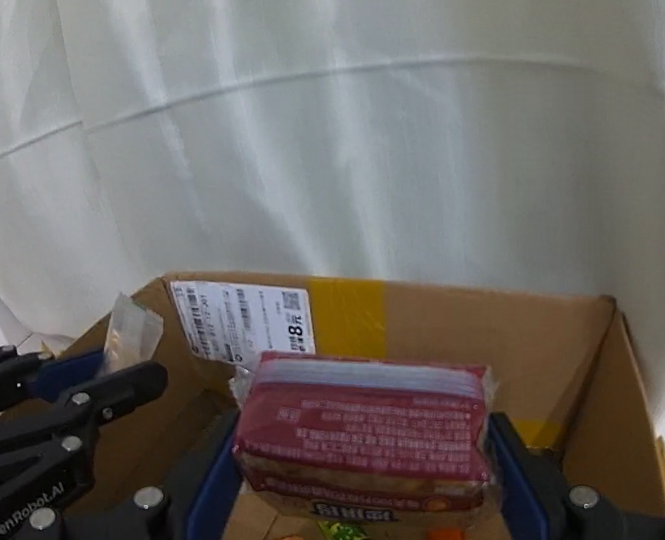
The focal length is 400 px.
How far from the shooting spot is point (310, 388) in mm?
105

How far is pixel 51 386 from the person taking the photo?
14.6cm

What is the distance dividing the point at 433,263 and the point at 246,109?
0.152m

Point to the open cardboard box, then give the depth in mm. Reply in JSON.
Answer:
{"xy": [591, 364], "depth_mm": 203}

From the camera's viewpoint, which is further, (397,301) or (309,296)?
(309,296)

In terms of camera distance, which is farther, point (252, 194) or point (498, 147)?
point (252, 194)

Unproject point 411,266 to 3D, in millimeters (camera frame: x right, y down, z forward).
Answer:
(51, -2, 253)

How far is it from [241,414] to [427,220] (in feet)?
0.569

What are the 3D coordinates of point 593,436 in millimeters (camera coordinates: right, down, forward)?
(151, 94, 180)

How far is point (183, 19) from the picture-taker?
204 millimetres

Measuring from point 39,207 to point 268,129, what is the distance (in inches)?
8.69

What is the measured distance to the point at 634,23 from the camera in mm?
89

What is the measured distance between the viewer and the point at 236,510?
0.274 meters

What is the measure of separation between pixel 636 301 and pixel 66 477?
0.817 ft

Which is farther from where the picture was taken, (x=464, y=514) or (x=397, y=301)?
(x=397, y=301)

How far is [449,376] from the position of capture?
103mm

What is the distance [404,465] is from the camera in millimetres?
84

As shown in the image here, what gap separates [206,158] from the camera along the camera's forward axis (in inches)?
9.79
